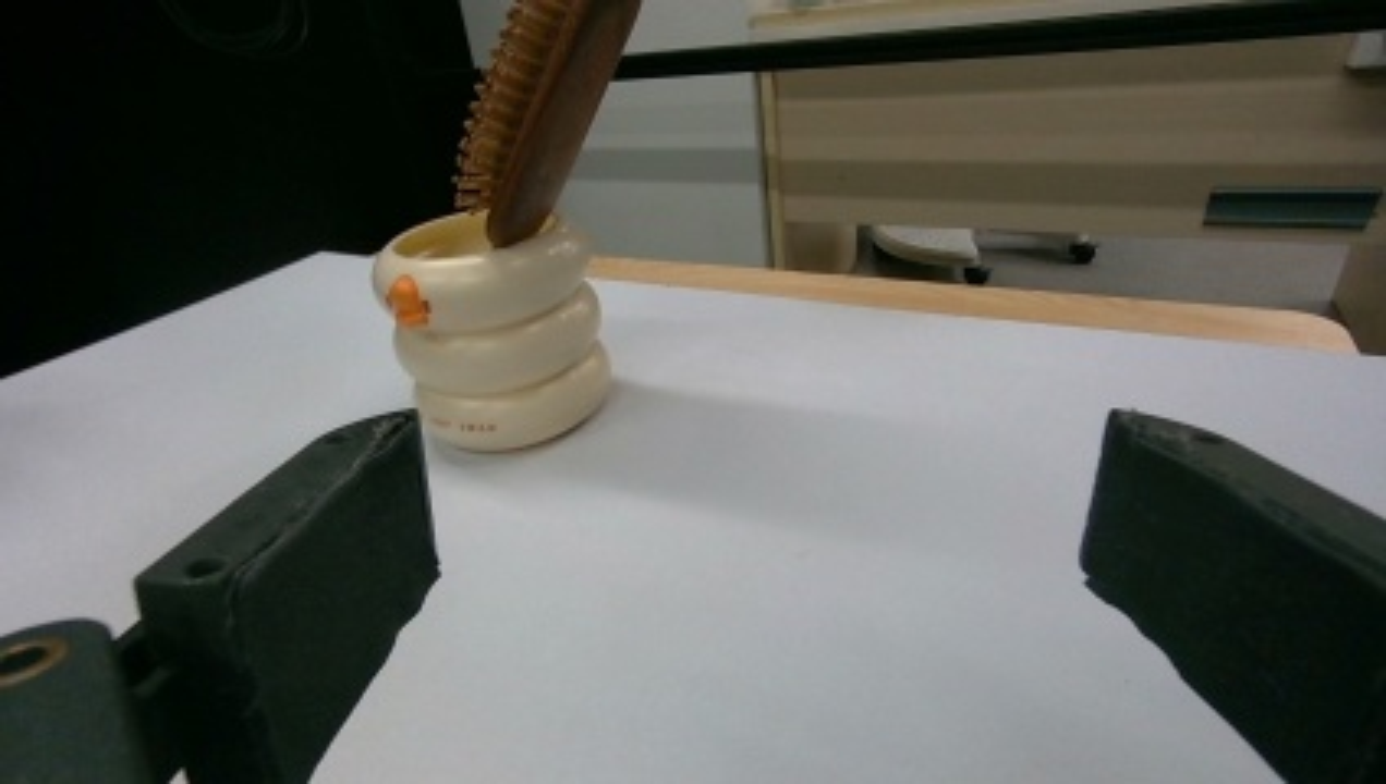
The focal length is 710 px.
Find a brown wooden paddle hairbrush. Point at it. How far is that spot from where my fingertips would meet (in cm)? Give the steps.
Where the fingertips would meet: at (747, 445), depth ≈ 11.2 cm
Brown wooden paddle hairbrush: at (557, 57), depth ≈ 26.0 cm
Ahead = object depth - fingertip depth = 26.0 - 11.2 = 14.8 cm
Right of the fingertips ≈ -5.8 cm
Down from the fingertips ≈ -13.2 cm
Straight-line distance = √(ahead² + right² + down²) = √(14.8² + (-5.8)² + (-13.2)²) = 20.7 cm
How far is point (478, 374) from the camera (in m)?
0.324
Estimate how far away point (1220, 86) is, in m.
1.104
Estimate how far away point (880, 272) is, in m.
2.014
